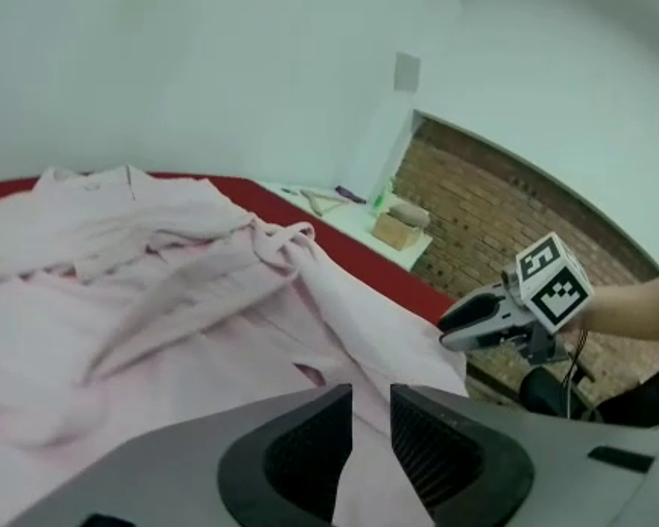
In this picture, how far from the camera is the spot at (406,254)? Use m. Roughly is fine.
0.70
Depth check: is the spot at (181,105) in front of the spot at (309,318) from the camera's point of view?
No
Please estimate how far the spot at (181,105) lies from the spot at (378,135). Use m. Roughly is fine.
1.09
Looking at this photo, what's the depth of the spot at (378,135)? Use m. Roughly is fine.
1.26
what is distance of the spot at (175,319) to the camera
Use m. Roughly is fine.
0.18
Depth of the spot at (562,369) from the viewer? Use m. Roughly is fine.
1.01
What's the 3D distance the spot at (175,319) to the spot at (503,128)? Use m. Roughly is fine.
1.57
